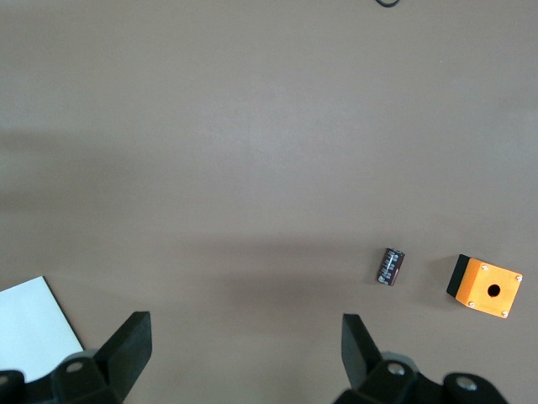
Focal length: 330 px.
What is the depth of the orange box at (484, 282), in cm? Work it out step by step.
True span ≈ 7.8 cm
Opposite edges: (476, 309), (491, 264)
Apparent span = √((491 - 476)² + (309 - 264)²) = 47 px
Depth = focal length × true span / apparent span = 330 × 7.8 / 47 = 54.8 cm
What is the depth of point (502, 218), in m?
0.578
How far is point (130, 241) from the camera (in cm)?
59.2
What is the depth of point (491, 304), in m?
0.532
